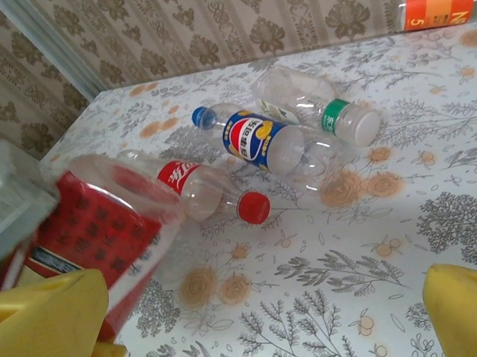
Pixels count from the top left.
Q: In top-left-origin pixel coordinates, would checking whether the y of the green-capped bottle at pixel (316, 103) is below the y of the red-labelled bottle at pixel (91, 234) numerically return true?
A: Yes.
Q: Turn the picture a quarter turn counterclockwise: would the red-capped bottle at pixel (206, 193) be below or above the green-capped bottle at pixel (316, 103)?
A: Below.
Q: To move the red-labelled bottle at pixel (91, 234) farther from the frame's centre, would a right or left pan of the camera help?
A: Right.
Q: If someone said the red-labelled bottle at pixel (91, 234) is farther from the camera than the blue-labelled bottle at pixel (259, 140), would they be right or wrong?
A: Wrong.
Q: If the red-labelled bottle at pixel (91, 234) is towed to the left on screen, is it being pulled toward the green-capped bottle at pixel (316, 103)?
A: No.
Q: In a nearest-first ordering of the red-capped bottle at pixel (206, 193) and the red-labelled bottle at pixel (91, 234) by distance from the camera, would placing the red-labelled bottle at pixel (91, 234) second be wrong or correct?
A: Wrong.
